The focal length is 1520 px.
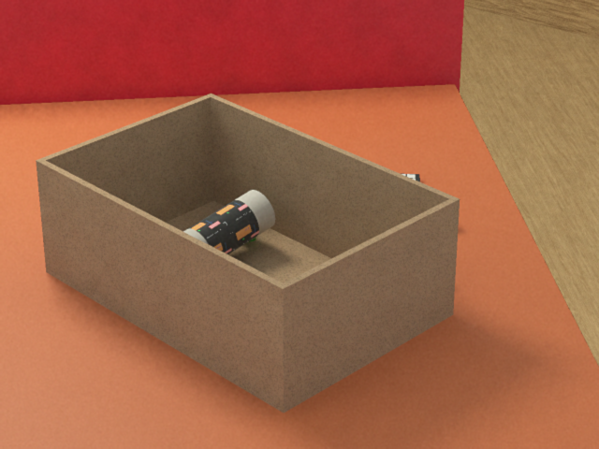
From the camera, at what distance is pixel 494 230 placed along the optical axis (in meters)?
2.819

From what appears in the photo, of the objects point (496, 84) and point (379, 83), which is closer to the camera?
point (379, 83)

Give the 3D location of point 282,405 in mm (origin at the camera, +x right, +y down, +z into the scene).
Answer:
(-26, 275, 2308)

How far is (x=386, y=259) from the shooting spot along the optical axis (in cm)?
236.6

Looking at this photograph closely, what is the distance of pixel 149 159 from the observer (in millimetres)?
2756

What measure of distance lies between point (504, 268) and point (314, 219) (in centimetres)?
35.0

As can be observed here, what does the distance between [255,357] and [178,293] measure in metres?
0.180

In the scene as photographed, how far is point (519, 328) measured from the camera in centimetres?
252.2

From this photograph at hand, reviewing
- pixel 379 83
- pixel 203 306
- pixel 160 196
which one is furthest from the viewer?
pixel 379 83

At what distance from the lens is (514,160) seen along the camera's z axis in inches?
205.83

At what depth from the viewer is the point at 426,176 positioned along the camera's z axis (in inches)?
118.75

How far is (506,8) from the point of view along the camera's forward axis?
6.427m

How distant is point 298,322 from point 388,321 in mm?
223

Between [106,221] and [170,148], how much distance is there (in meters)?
0.338

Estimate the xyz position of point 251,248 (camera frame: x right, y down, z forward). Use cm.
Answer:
(-8.7, 4.3, 275.5)

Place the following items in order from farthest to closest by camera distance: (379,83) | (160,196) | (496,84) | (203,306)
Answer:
(496,84)
(379,83)
(160,196)
(203,306)

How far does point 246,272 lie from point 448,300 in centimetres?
43.3

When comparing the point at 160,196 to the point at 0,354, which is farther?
the point at 160,196

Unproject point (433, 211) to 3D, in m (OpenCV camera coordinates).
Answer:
(0.214, -0.020, 2.417)

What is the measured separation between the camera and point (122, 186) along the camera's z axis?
107.50 inches

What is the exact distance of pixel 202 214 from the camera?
2868mm

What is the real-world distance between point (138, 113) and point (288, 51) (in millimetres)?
358
